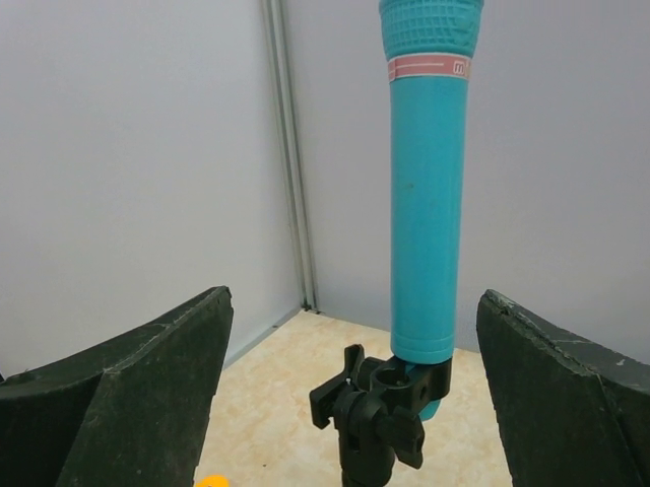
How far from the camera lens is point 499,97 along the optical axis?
0.615 metres

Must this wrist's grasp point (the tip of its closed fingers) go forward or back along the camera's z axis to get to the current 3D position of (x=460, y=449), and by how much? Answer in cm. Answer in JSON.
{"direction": "forward", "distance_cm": 37.5}

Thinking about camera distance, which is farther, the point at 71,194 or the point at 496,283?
the point at 496,283

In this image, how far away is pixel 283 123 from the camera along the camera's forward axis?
81.9cm

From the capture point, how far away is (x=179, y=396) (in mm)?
109

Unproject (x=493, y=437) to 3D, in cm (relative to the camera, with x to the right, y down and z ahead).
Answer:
(21.1, 24.4, 53.5)

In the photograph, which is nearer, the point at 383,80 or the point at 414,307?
the point at 414,307

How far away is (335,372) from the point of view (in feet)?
2.279

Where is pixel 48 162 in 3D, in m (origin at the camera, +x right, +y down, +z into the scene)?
(-0.312, -0.091, 0.509)

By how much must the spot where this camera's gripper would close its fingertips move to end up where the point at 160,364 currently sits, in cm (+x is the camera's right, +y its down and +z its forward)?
(-4.5, 0.8, -4.9)

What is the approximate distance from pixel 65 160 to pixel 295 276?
493 millimetres

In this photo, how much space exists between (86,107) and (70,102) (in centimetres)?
1.9

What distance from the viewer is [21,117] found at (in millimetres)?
482

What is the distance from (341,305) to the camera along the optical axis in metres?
0.921

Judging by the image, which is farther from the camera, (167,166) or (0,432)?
(167,166)

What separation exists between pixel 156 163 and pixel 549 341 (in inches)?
24.22

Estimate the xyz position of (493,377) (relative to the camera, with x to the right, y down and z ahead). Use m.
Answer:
(0.050, 0.040, 0.127)

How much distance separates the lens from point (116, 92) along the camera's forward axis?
22.18 inches

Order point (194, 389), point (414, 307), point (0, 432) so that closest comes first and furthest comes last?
point (0, 432)
point (194, 389)
point (414, 307)

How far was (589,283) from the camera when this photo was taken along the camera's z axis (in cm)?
63.1

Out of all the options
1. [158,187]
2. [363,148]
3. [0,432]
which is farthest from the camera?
[363,148]

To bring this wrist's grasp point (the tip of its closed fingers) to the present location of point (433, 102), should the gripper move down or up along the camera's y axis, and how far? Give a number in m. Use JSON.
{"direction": "up", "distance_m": 0.078}

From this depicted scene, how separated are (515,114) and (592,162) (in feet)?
0.408

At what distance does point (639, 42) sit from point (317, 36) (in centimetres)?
47.0

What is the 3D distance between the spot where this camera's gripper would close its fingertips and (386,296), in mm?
714

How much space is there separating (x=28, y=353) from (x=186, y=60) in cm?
43.3

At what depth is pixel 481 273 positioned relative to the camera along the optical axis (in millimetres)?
723
